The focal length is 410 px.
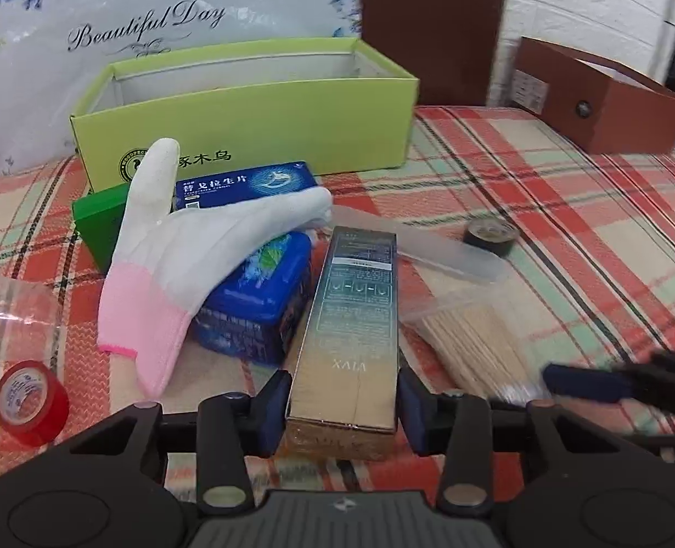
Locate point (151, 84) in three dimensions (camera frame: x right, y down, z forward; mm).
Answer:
(-200, -204, 373)

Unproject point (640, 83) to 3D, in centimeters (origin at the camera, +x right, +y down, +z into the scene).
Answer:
(55.0, -35.2, 53.2)

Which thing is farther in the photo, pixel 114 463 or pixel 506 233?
pixel 506 233

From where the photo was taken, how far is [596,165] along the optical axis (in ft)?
1.400

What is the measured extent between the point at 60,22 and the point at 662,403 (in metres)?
0.561

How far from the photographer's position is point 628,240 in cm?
32.8

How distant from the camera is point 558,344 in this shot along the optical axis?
0.777 ft

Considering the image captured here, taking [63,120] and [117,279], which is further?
[63,120]

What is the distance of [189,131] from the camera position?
0.281 metres

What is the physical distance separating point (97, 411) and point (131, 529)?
172 millimetres

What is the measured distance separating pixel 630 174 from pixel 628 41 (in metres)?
0.381

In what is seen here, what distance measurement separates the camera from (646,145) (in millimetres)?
474

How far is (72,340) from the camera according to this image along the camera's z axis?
0.702ft

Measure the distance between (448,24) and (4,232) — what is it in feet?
1.793

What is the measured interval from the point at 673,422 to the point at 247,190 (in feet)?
1.137

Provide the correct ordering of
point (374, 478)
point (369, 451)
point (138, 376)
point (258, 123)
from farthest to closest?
point (258, 123) → point (138, 376) → point (374, 478) → point (369, 451)

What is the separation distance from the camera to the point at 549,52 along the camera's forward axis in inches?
17.45

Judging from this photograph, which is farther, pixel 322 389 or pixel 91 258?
pixel 91 258

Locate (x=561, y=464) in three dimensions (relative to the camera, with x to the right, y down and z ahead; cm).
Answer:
(4.2, 3.6, 6.2)

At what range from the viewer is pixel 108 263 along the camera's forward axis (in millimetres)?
244

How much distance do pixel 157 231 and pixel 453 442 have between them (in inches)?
7.26

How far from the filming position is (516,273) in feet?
0.928

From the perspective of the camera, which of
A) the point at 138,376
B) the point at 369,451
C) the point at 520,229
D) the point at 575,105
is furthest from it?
the point at 575,105
